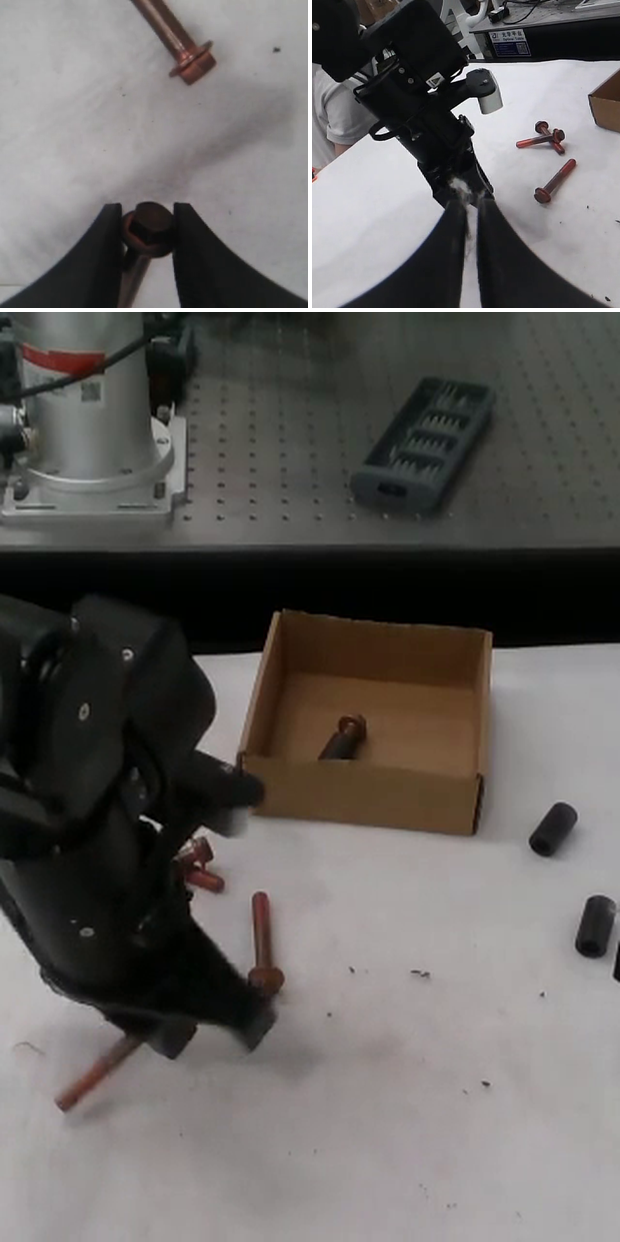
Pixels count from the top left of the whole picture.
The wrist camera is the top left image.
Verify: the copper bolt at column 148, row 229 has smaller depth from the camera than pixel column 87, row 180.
Yes.

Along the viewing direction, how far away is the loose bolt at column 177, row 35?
About 0.126m.

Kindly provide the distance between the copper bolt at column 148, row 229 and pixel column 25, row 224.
About 0.081m.

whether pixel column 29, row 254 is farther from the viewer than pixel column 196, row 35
Yes.

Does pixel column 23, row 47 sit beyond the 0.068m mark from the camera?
Yes.

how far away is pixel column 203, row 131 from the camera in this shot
About 0.150m.

